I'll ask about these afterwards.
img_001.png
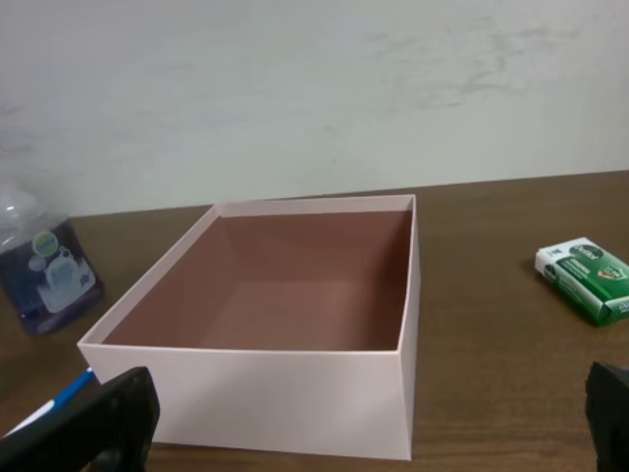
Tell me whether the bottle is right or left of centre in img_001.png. left
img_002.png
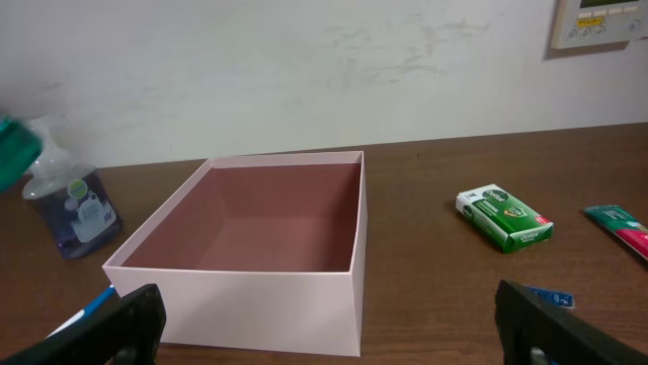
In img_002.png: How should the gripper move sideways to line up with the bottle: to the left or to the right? left
